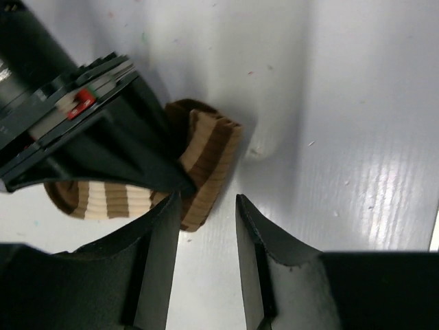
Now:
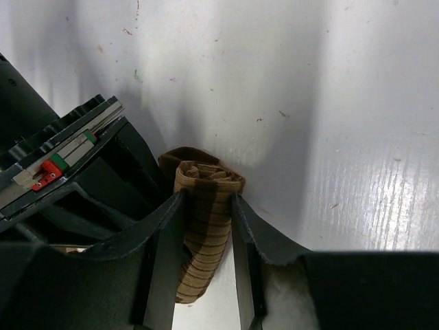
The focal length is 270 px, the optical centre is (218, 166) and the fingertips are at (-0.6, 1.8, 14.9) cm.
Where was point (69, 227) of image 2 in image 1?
[90, 164]
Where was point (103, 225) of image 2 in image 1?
[121, 159]
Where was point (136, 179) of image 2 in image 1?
[149, 120]
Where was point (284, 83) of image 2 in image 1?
[273, 42]
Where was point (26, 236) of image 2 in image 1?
[54, 171]
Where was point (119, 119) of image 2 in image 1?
[133, 72]
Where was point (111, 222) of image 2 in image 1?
[128, 157]
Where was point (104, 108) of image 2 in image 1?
[120, 61]
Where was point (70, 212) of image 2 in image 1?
[95, 144]
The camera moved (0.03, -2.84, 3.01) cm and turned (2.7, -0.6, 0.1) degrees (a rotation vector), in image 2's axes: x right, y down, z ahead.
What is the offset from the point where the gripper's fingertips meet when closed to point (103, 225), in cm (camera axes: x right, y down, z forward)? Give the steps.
In image 1: (121, 159)
Lens distortion: small
With the camera's turn undone = (121, 159) rotated by (-2.7, 0.6, -0.1) degrees = (124, 172)
Shift in y = 172 − 225 = -53 px
Pixels from centre = 172 − 166 = 6 px
Depth = (focal length × move down − pixels from centre × move ahead) ÷ shift = (270 × (-2.84) − 6 × 3.01) ÷ (-53) = (-766.8 − 18.06) ÷ (-53) = -784.86 ÷ (-53) = 14.8 cm
Right of the camera = (x − centre x) × depth ÷ focal length = (103 − 218) × 14.8 ÷ 270 = -6.3 cm
Down from the camera = (y − centre y) × depth ÷ focal length = (225 − 166) × 14.8 ÷ 270 = 3.2 cm
From the fingertips = (right, down, depth) − fingertips = (-6.3, 3.2, 14.8) − (-0.6, 1.8, 14.9) = (-5.7, 1.4, -0.1) cm
Between the fingers? no
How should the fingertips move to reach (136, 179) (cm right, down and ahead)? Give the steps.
In image 1: (149, 120)
Lens distortion: small
With the camera's turn undone = (149, 120) rotated by (-2.7, 0.6, -0.1) degrees = (152, 133)
Shift in y = 133 − 179 = -46 px
Pixels from centre = 133 − 166 = -33 px
Depth = (focal length × move down − pixels from centre × move ahead) ÷ shift = (270 × (-2.84) − (-33) × 3.01) ÷ (-46) = (-766.8 − (-99.33)) ÷ (-46) = -667.47 ÷ (-46) = 14.5 cm
Right of the camera = (x − centre x) × depth ÷ focal length = (136 − 218) × 14.5 ÷ 270 = -4.4 cm
Down from the camera = (y − centre y) × depth ÷ focal length = (179 − 166) × 14.5 ÷ 270 = 0.7 cm
From the fingertips = (right, down, depth) − fingertips = (-4.4, 0.7, 14.5) − (-0.6, 1.8, 14.9) = (-3.8, -1.1, -0.4) cm
Between the fingers? maybe
